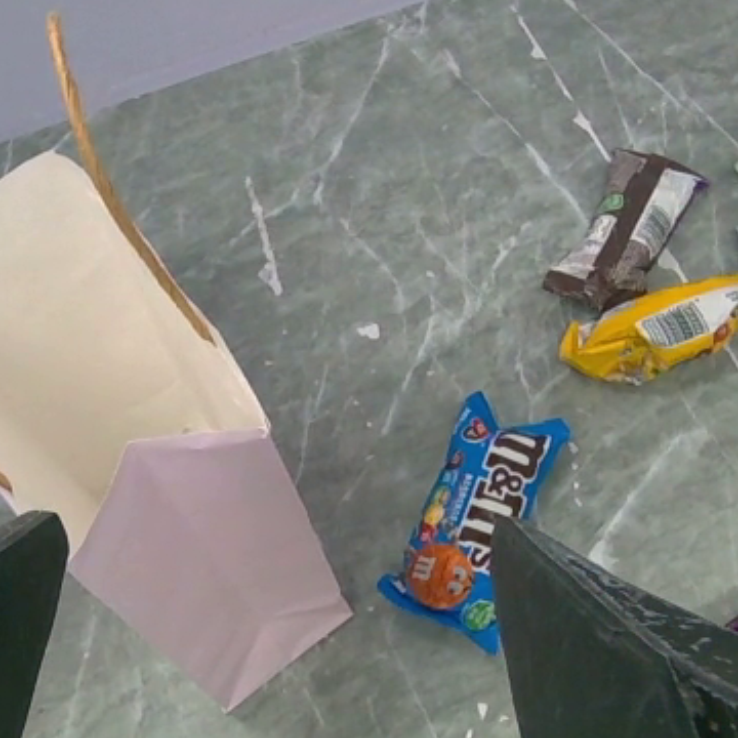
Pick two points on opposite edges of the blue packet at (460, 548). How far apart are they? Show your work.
Real size ≈ 10.0 cm
Edges: (437, 620), (500, 429)
Size in pixels = √((500 − 437)² + (620 − 429)²) = 201 px
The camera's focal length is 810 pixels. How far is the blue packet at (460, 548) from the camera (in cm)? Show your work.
Distance = focal length × real size ÷ size in pixels = 810 × 10.0 ÷ 201 = 40.3 cm
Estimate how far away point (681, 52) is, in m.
0.535
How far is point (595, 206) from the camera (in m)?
0.492
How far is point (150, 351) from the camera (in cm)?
40.3
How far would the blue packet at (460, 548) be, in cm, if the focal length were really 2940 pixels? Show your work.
Distance = focal length × real size ÷ size in pixels = 2940 × 10.0 ÷ 201 = 146.3 cm
